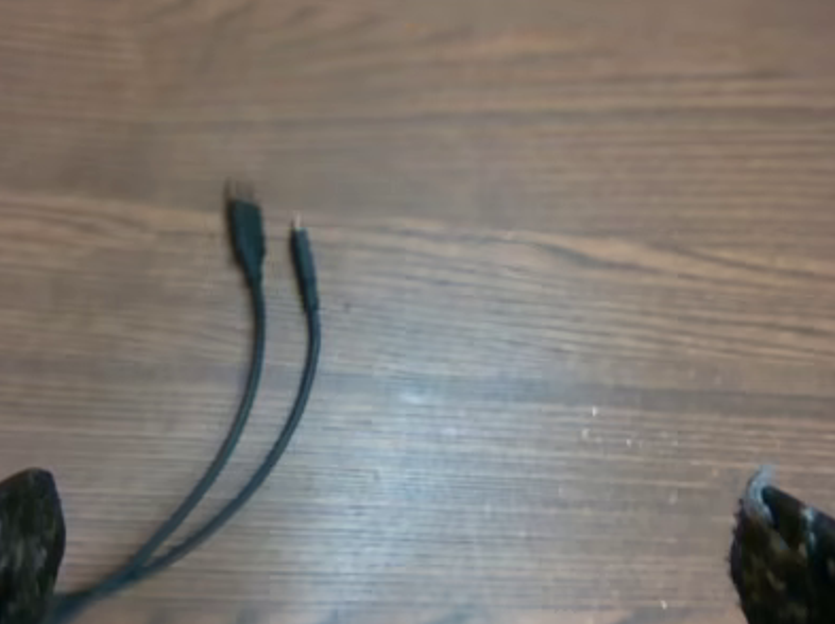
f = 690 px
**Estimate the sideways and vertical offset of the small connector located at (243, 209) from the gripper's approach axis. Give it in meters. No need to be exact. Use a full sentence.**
In the end effector's frame, pointing the fingers straight at the small connector located at (243, 209) calls for a shift of 0.07 m left and 0.04 m down.

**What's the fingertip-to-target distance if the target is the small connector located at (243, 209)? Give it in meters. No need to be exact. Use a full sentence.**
From the fingertips, the distance to the small connector located at (243, 209) comes to 0.22 m.

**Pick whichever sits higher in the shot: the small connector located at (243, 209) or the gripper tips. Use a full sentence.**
In the shot, the small connector located at (243, 209) appears higher than the gripper tips.

